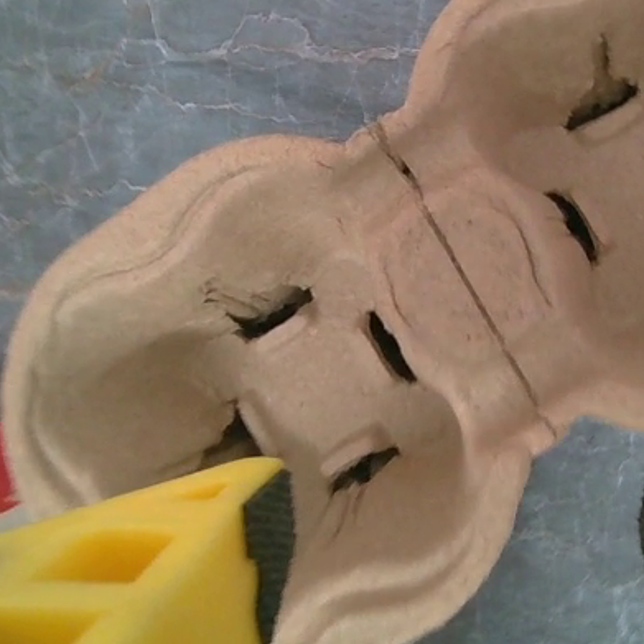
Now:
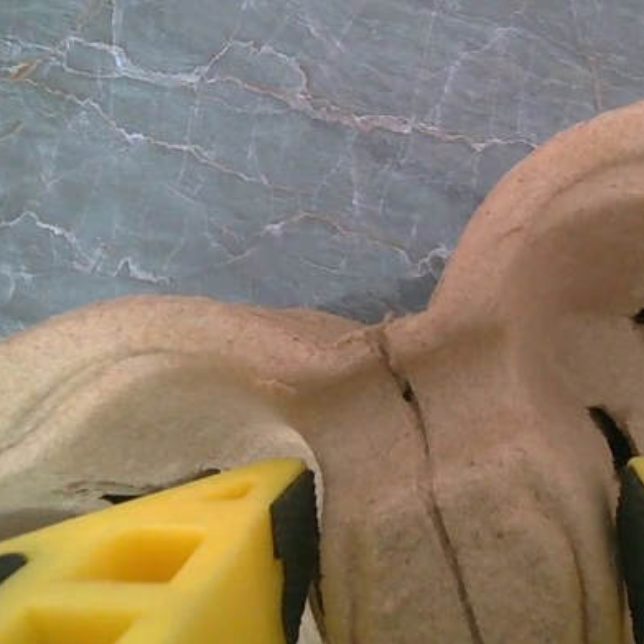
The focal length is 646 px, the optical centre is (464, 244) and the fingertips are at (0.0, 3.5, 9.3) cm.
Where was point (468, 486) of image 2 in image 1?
[445, 196]
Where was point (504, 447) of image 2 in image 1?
[465, 175]
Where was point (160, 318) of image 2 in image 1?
[242, 148]
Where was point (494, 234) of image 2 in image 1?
[435, 49]
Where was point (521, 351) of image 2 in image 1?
[477, 138]
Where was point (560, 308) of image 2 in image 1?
[512, 126]
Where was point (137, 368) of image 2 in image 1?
[235, 184]
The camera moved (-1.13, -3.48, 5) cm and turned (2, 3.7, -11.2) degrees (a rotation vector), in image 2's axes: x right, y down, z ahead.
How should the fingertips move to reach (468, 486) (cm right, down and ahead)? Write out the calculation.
In image 1: (445, 196)
Lens distortion: small
Without the rotation = (445, 196) rotated by (-2, -3.7, 11.2) degrees = (411, 212)
Parallax in y = 212 - 486 = -274 px
Pixels from centre = 212 - 244 = -32 px
Depth = (focal length · move down - pixels from centre · move ahead) / parallax = (646 · (-3.48) - (-32) · 5) / (-274) = (-2248.08 - (-160)) / (-274) = -2088.08 / (-274) = 7.6 cm
Right of the camera = (x - centre x) · depth / focal length = (468 - 464) · 7.6 / 646 = 0.0 cm
Down from the camera = (y - centre y) · depth / focal length = (486 - 244) · 7.6 / 646 = 2.8 cm
From the fingertips = (right, down, depth) - fingertips = (0.0, 2.8, 7.6) - (0.0, 3.5, 9.3) = (0.0, -0.7, -1.7) cm
Would closing now pinch that exact spot? maybe
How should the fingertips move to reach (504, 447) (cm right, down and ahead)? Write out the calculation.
In image 1: (465, 175)
Lens distortion: small
Without the rotation = (465, 175) rotated by (-2, -3.7, 11.2) degrees = (435, 195)
Parallax in y = 195 - 447 = -252 px
Pixels from centre = 195 - 244 = -49 px
Depth = (focal length · move down - pixels from centre · move ahead) / parallax = (646 · (-3.48) - (-49) · 5) / (-252) = (-2248.08 - (-245)) / (-252) = -2003.08 / (-252) = 7.9 cm
Right of the camera = (x - centre x) · depth / focal length = (504 - 464) · 7.9 / 646 = 0.5 cm
Down from the camera = (y - centre y) · depth / focal length = (447 - 244) · 7.9 / 646 = 2.5 cm
From the fingertips = (right, down, depth) - fingertips = (0.5, 2.5, 7.9) - (0.0, 3.5, 9.3) = (0.5, -1.0, -1.4) cm
Would closing now pinch that exact spot? maybe
